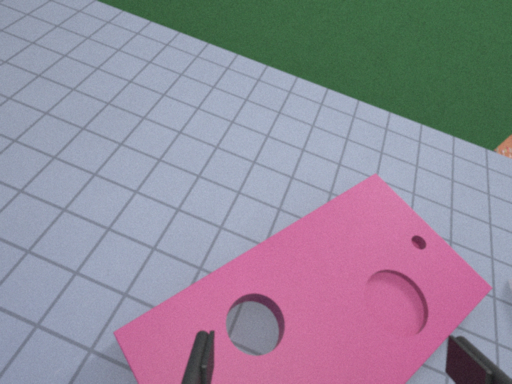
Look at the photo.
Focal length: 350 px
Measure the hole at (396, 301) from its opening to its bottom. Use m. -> 0.004
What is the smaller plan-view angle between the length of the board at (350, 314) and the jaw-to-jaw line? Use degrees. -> 37
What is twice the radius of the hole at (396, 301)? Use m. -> 0.036
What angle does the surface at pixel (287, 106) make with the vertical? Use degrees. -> 90
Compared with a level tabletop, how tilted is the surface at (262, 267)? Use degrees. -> 0
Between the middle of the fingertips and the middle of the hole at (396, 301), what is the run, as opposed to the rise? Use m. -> 0.063
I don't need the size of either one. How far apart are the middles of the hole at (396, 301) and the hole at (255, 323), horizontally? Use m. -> 0.078
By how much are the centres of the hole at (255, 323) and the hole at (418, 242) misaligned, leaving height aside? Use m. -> 0.113
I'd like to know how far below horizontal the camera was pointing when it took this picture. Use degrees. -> 55
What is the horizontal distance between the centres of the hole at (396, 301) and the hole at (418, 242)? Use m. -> 0.044
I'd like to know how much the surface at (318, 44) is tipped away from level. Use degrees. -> 90
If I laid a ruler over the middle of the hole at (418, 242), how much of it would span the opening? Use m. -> 0.010
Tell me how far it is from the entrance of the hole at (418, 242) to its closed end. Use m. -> 0.007
